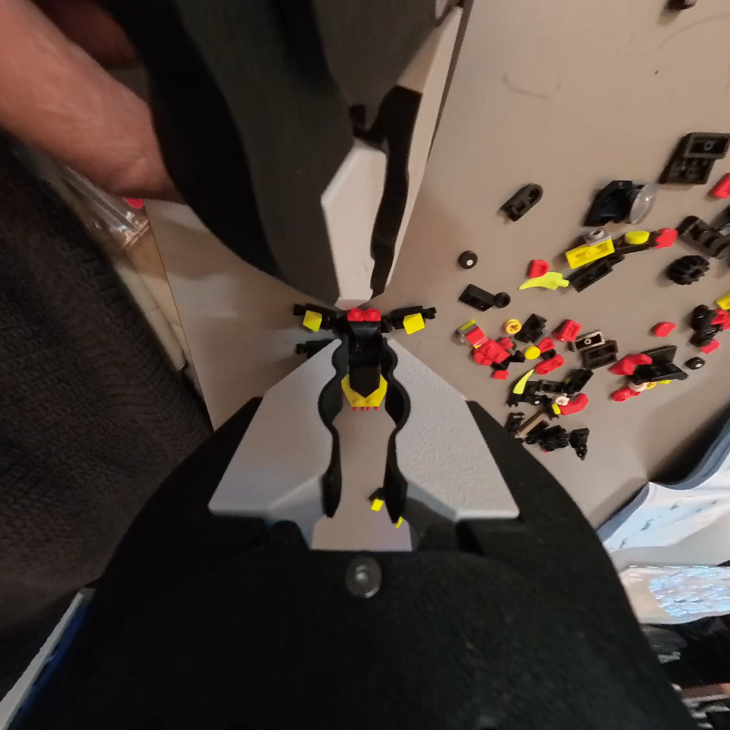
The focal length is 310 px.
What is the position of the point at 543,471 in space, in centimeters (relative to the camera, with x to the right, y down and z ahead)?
(4.2, 2.5, 7.2)

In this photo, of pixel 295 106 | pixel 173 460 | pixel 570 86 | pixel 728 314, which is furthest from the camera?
pixel 173 460

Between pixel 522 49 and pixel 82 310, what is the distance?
0.692 feet

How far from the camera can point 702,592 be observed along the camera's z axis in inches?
17.48

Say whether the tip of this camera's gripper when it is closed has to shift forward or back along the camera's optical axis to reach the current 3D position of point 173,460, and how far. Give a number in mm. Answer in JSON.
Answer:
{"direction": "forward", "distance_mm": 56}

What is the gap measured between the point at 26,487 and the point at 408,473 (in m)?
0.171

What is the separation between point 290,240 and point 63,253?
15.8 centimetres

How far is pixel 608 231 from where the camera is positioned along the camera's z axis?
0.137 meters

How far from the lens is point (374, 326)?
0.148 meters

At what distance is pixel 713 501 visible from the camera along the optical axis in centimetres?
27.6

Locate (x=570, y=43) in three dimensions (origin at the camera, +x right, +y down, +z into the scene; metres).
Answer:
(0.068, -0.106, 0.101)

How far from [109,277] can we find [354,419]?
15.8cm

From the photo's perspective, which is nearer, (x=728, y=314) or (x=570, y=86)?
(x=570, y=86)

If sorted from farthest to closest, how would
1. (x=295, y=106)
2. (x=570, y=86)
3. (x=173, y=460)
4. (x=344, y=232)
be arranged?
1. (x=173, y=460)
2. (x=570, y=86)
3. (x=344, y=232)
4. (x=295, y=106)

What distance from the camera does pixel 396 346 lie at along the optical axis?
12.2 cm

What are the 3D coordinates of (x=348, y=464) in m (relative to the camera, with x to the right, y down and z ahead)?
(-0.013, 0.081, 0.249)

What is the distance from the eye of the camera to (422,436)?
8.1 cm

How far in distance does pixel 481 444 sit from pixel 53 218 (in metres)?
0.198

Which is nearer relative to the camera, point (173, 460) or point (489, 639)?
point (489, 639)

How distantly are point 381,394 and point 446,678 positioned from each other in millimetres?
134

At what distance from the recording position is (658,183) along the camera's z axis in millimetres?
126

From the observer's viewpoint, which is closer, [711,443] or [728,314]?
[728,314]

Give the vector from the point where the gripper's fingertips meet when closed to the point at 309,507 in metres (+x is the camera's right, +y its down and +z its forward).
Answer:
(-0.013, 0.047, -0.083)

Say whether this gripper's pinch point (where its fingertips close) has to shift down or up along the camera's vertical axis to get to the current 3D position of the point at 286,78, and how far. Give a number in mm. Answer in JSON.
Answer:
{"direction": "up", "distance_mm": 16}

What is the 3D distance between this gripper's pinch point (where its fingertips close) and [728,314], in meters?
0.191

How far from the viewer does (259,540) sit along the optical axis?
0.200 feet

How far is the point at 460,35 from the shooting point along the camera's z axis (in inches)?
3.04
